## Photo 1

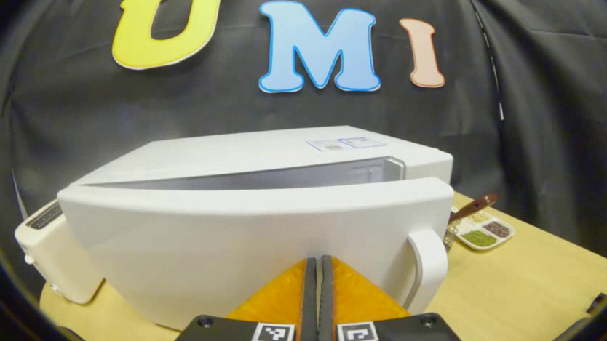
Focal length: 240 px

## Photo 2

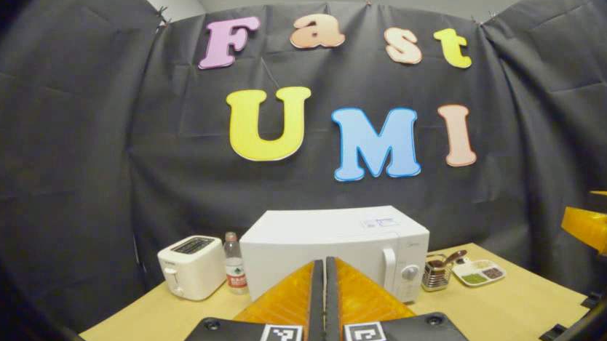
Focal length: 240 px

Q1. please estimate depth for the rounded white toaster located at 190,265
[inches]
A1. 21.0 inches

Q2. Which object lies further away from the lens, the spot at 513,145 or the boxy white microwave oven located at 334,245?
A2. the spot at 513,145

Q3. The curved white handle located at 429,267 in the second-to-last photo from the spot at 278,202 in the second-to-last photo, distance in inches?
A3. 4.2 inches

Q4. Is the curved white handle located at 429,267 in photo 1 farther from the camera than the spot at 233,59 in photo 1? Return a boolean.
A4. false

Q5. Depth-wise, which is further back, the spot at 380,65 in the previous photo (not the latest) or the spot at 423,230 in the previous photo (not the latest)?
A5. the spot at 380,65 in the previous photo (not the latest)

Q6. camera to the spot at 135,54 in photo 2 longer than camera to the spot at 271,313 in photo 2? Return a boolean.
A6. true

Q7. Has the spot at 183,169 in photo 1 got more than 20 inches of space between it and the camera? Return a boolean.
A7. false

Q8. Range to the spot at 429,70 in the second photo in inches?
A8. 36.1 inches

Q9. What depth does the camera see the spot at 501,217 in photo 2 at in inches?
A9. 31.5 inches

